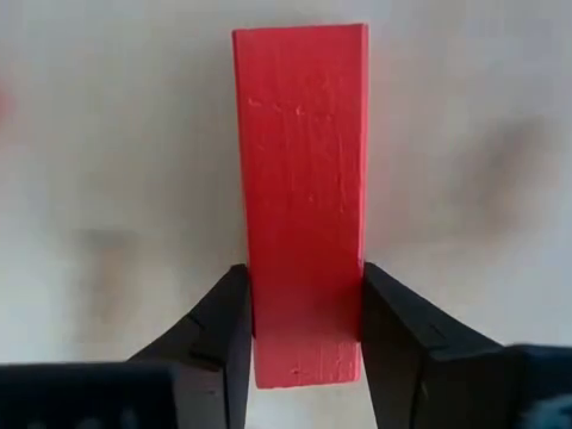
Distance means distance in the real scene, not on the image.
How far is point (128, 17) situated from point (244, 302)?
0.078 meters

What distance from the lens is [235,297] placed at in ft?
0.275

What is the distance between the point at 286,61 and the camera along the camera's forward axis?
77mm

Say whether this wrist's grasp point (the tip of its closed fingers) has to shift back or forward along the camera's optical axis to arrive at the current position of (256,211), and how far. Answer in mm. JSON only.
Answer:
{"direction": "back", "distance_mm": 25}

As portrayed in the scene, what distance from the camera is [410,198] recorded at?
0.366 ft

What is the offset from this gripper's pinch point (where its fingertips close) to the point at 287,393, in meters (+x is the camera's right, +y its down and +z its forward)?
(-0.004, 0.044, 0.025)

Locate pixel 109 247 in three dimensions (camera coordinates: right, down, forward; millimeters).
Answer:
(-55, 10, 117)

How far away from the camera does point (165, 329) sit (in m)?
0.127

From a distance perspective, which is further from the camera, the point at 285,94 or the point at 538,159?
the point at 538,159

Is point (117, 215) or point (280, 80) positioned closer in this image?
point (280, 80)

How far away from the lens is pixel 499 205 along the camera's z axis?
11.2 cm

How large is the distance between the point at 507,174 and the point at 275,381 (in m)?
0.083

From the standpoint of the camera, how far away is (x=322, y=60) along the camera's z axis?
0.255ft

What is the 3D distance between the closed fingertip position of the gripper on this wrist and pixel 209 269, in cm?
3.0

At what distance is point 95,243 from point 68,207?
0.014 metres

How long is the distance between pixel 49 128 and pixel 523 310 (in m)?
0.152

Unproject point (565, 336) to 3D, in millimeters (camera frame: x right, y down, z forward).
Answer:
(87, 38, 126)

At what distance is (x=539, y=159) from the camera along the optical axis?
0.353ft

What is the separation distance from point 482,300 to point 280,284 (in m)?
0.070

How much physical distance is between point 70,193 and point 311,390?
0.102 metres

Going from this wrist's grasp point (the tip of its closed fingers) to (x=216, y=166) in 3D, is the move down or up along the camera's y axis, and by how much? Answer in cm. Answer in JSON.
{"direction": "up", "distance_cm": 3.2}

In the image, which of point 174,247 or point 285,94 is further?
point 174,247

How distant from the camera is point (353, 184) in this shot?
0.085 m

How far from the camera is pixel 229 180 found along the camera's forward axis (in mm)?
110

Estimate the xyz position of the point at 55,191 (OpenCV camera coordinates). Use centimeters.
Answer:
(-6.9, -0.7, 11.2)
